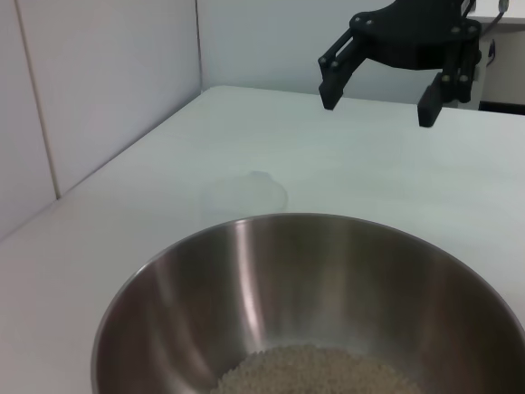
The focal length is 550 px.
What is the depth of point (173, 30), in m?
0.794
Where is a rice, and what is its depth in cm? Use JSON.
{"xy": [314, 371], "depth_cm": 37.1}
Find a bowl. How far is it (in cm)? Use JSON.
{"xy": [250, 304], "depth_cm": 38.4}
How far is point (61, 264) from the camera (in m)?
0.489
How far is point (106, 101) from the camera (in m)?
0.654
